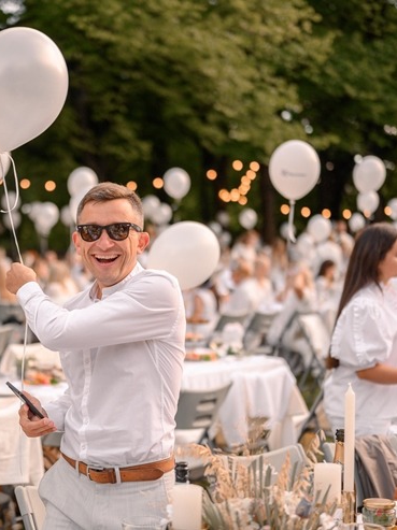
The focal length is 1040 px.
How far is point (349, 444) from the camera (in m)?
2.807
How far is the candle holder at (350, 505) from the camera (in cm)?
290.4
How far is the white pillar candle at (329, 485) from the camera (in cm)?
284.4
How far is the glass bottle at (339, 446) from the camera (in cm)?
338.3
